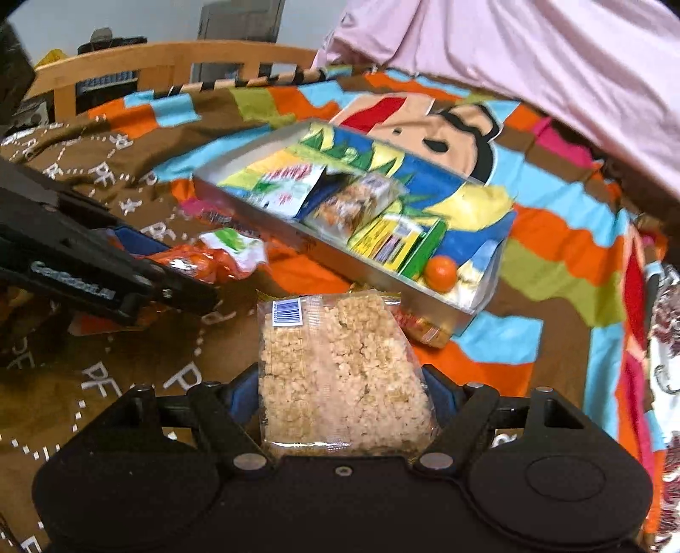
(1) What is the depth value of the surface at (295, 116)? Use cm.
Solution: about 49 cm
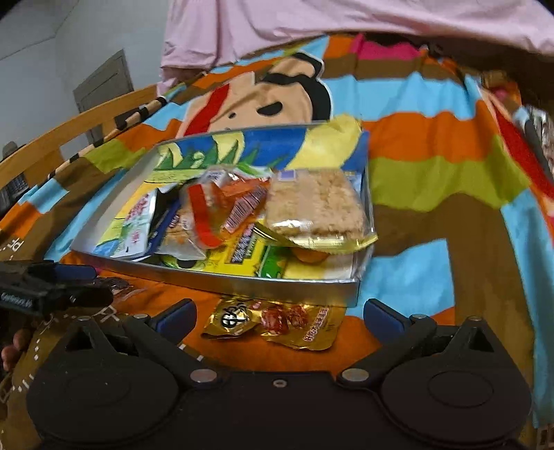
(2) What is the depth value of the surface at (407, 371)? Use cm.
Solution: about 5 cm
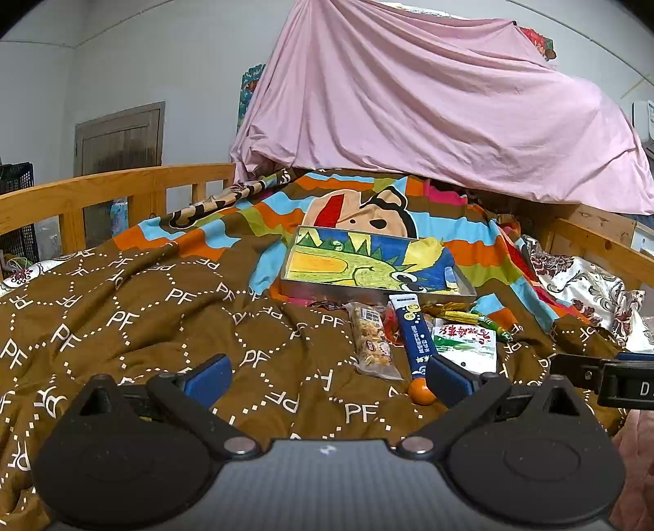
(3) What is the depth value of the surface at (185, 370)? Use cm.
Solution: about 28 cm
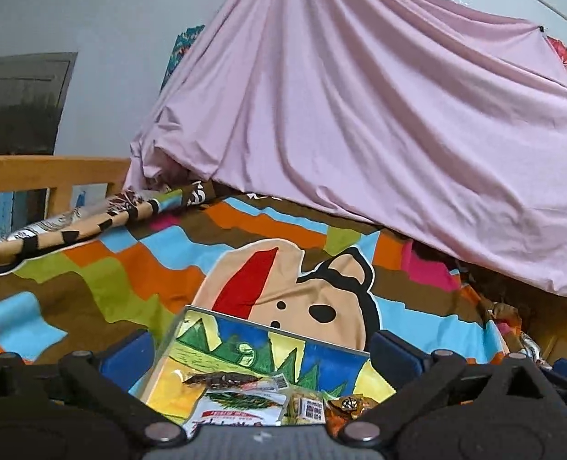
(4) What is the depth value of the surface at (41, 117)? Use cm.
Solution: about 114 cm
